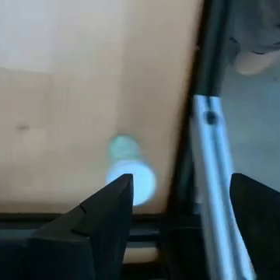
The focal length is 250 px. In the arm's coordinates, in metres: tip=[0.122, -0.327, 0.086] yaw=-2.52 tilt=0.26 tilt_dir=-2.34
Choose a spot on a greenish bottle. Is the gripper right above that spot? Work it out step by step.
Greenish bottle: pixel (127, 166)
Going straight down, the gripper lands at: (140, 132)
Gap right in the image: about -0.019 m
Gap up in the image: about -0.002 m
Image right, in the arm's axes = (cos(yaw), sin(yaw)) = (cos(-2.52), sin(-2.52)) = (-0.813, -0.582)
Image up, in the arm's axes = (-sin(yaw), cos(yaw)) = (0.582, -0.813)
Move = gap right * image right + gap up * image up = -0.019 * (-0.813, -0.582) + (-0.002) * (0.582, -0.813) = (0.014, 0.013) m
Goal = tip + move = (0.122, -0.327) + (0.014, 0.013) = (0.136, -0.314) m
Length of the move = sqrt(0.014^2 + 0.013^2) = 0.019 m
Lined up (within 0.02 m)? 0.019 < 0.02, so yes
